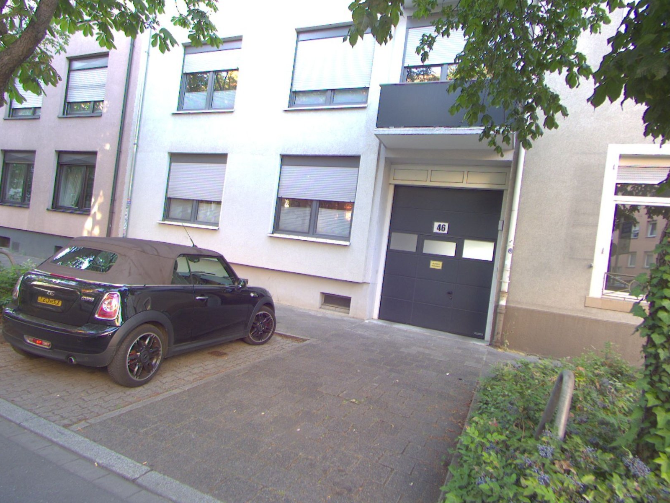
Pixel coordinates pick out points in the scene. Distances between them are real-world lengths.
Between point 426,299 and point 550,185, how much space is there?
129 inches

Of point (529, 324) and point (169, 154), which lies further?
point (169, 154)

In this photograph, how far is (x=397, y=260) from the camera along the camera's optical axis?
951 cm

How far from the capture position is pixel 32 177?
1706 cm

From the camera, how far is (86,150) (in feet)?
42.7

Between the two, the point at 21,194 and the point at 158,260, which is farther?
the point at 21,194

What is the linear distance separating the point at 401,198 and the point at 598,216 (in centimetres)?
383

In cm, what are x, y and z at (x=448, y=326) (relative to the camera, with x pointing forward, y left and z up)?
(895, -245, -157)

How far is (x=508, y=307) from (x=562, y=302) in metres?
0.90

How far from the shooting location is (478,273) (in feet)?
28.9

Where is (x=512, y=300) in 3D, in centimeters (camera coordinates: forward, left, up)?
(793, -339, -90)

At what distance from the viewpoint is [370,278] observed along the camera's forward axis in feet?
30.0

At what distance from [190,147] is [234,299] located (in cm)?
717

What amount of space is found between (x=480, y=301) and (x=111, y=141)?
37.4 ft

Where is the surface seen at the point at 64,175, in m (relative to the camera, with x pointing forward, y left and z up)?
(14.15, 9.35, 2.51)

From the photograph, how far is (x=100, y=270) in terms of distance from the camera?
4.19 meters

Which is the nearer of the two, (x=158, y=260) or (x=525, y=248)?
(x=158, y=260)

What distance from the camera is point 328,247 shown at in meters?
9.46

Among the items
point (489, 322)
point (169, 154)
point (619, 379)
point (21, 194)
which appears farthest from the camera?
point (21, 194)

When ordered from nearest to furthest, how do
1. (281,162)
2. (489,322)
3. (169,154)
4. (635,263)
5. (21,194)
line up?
(635,263) → (489,322) → (281,162) → (169,154) → (21,194)

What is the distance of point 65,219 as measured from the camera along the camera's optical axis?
13.2 metres

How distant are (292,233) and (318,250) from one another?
0.86 metres

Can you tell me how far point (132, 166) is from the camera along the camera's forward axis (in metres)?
12.0
